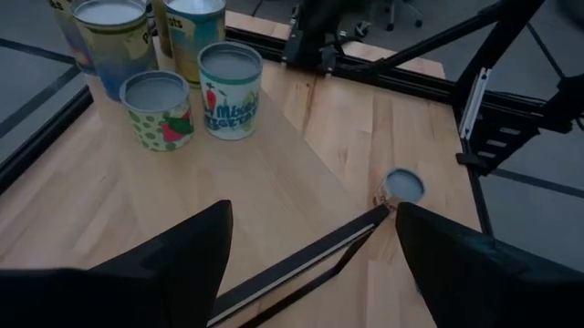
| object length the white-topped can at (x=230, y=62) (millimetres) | 103 |
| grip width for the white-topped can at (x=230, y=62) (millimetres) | 58 |
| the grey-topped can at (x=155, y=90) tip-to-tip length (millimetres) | 82 |
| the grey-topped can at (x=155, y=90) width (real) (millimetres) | 55 |
